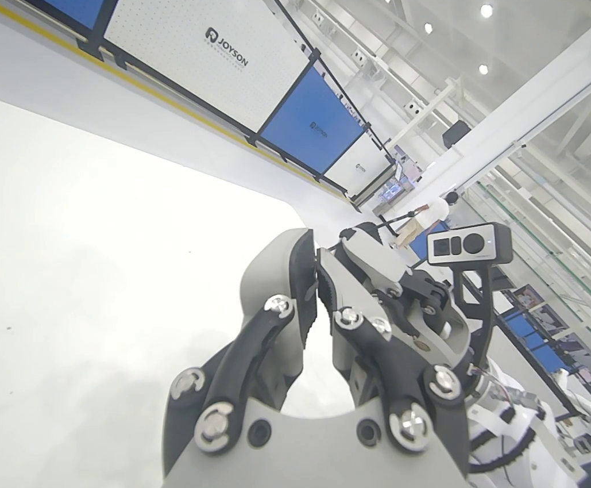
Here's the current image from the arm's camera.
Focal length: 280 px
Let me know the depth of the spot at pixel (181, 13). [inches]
Somewhere near 65.1in.
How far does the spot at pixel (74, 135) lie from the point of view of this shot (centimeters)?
38.5cm or so.
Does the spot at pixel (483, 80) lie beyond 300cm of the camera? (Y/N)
Y
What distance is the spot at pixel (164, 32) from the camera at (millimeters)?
1692mm, roughly.
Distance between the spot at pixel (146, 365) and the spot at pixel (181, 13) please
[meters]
The distance is about 2.147m.
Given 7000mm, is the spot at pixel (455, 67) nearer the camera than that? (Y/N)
Y
